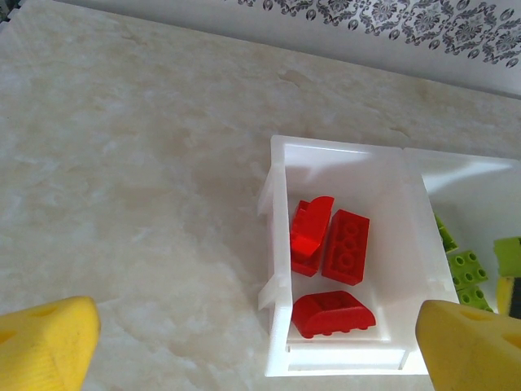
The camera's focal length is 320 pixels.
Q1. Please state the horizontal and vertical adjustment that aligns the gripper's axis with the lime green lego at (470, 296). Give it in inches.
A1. 7.7 to the right, then 5.3 down

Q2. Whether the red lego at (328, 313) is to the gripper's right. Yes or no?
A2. yes

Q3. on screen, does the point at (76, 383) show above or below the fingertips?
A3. below

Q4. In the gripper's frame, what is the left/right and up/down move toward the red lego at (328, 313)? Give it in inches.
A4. 2.2 to the right, then 4.6 down

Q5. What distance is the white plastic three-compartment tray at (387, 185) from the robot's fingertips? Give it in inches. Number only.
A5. 8.6

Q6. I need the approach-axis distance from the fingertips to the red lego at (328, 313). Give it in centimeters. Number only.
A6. 11.6

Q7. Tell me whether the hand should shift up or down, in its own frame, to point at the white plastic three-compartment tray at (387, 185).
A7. down

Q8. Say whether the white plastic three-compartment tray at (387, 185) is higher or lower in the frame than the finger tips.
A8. higher

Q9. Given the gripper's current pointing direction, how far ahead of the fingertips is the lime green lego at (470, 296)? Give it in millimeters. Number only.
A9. 152

